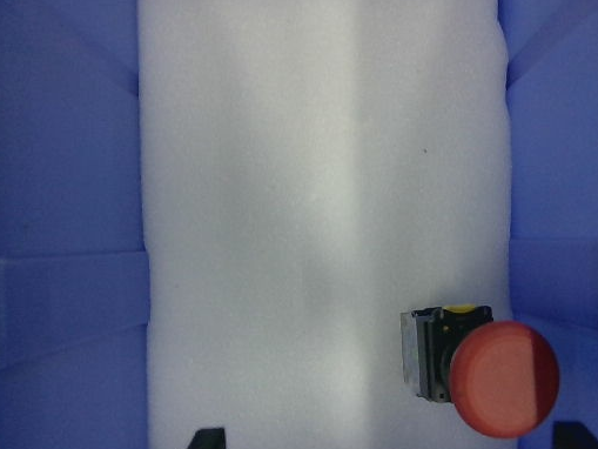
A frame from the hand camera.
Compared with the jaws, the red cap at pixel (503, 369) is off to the right.
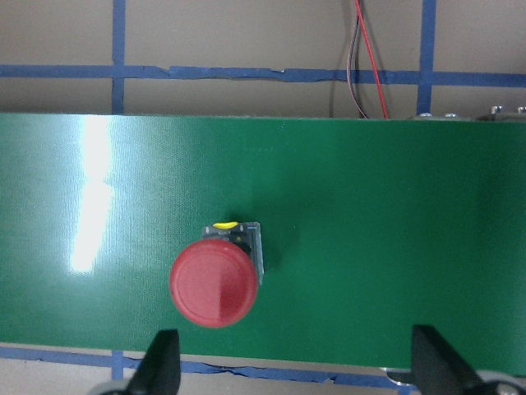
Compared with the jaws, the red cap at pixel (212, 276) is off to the left.
